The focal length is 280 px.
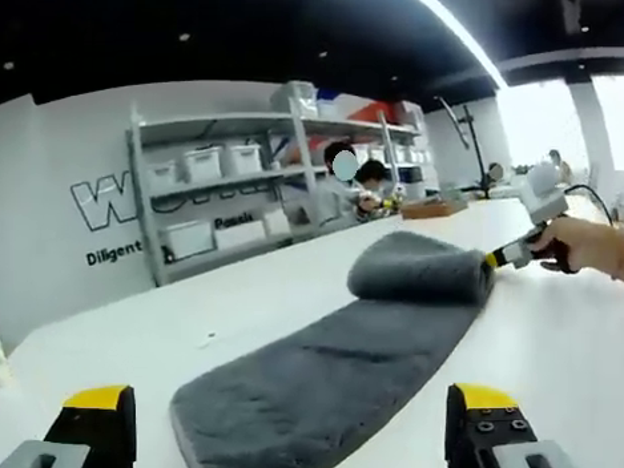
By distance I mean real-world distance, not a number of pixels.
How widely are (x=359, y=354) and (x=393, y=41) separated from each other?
12.412 feet

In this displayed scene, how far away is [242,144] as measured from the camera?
2938 millimetres

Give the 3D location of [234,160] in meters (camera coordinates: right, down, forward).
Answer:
(-0.614, -0.610, 2.184)

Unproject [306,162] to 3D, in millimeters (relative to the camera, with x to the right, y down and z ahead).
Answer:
(-43, -672, 2606)

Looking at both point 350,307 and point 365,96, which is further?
point 365,96

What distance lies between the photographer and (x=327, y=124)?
308.1cm

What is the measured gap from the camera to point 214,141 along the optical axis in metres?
2.705

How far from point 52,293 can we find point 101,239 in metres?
0.673

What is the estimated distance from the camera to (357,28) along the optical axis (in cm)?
248.9

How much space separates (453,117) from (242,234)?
1.960m

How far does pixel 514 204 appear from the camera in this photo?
122.7 centimetres

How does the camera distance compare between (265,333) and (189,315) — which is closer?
(265,333)

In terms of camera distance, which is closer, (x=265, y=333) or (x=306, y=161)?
(x=265, y=333)

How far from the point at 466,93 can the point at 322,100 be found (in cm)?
376.8

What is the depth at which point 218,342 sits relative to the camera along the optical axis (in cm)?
33.9

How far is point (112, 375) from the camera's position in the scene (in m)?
0.262

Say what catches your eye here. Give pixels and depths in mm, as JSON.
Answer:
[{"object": "grey towel", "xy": [323, 386], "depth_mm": 196}]

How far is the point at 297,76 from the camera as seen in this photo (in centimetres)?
329.2
